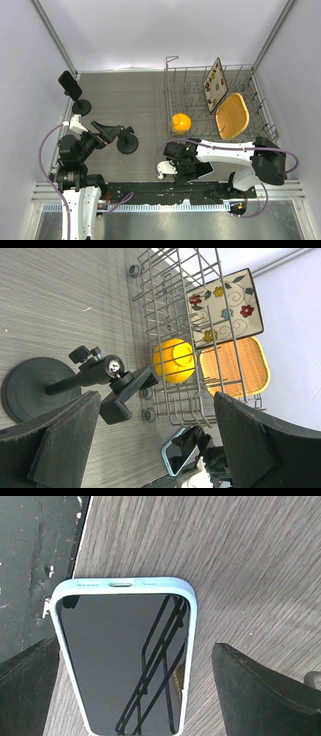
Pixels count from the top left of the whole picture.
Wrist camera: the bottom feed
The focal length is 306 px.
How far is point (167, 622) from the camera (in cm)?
16.2
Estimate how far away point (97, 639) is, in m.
0.172
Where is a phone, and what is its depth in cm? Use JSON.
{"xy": [123, 658], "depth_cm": 18.3}
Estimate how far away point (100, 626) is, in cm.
16.6
